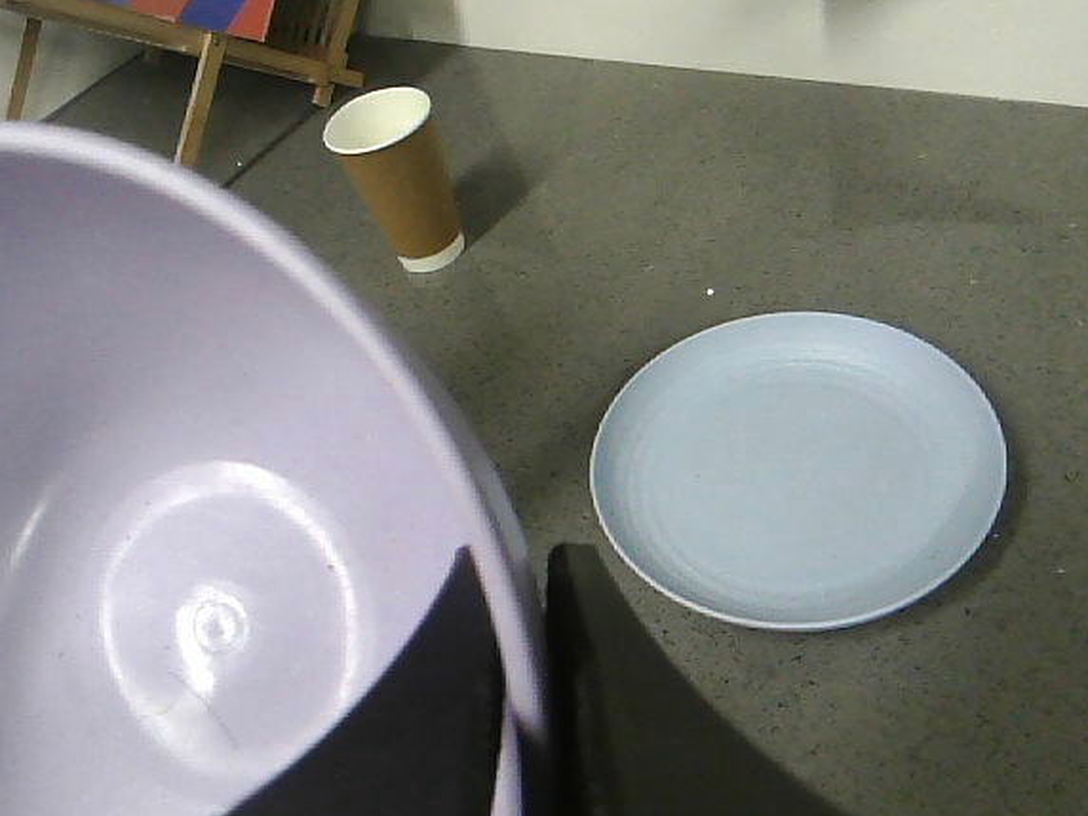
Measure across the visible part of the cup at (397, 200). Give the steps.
Physical size ≈ 14.5 cm
Edges: (370, 94), (416, 271)
Size in the image = √((416 - 370)² + (271 - 94)²) = 183 px
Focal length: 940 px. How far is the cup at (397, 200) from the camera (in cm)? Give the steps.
Distance = focal length × physical size / size in the image = 940 × 14.5 / 183 = 74.5 cm
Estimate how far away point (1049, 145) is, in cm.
69.3
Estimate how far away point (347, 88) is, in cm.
107.5
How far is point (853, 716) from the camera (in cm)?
44.4
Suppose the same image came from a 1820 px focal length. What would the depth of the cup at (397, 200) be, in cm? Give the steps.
Distance = focal length × physical size / size in the image = 1820 × 14.5 / 183 = 144.2 cm
